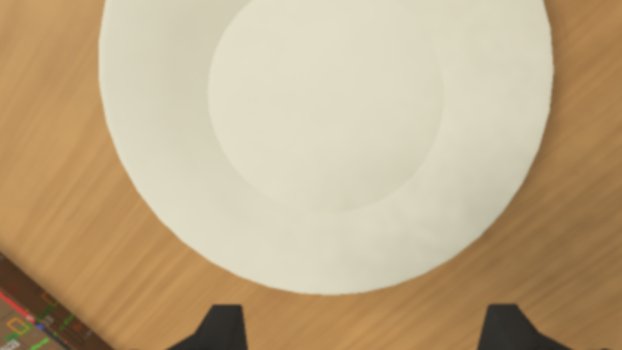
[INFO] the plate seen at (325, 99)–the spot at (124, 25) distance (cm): 9.3
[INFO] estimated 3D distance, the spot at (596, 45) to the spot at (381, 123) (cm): 10.5
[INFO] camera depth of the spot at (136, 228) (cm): 25.2
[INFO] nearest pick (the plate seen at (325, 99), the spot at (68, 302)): plate seen at (325, 99)
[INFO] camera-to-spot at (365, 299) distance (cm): 25.9
